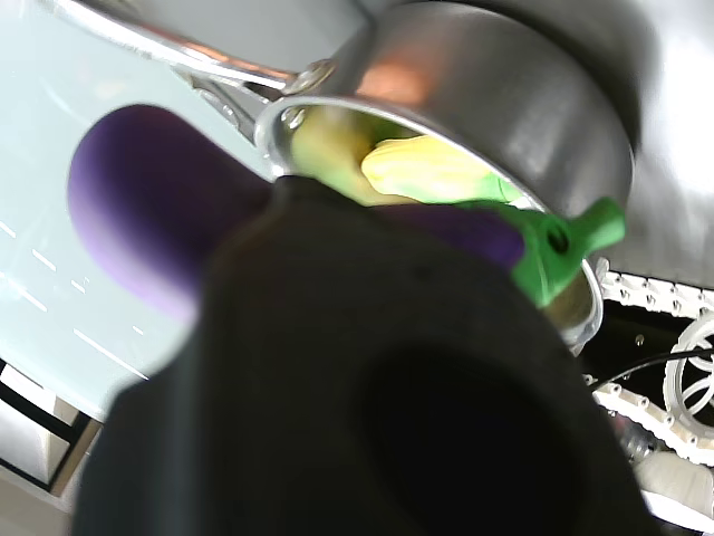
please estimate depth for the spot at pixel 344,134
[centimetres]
Approx. 32.3 centimetres.
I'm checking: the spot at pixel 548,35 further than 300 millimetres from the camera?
No.
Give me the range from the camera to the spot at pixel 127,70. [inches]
Approx. 16.3 inches.
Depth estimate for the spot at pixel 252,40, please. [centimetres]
Approx. 33.8 centimetres.
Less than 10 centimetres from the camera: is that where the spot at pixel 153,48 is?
No.
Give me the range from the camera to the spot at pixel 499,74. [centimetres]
Approx. 17.0 centimetres.
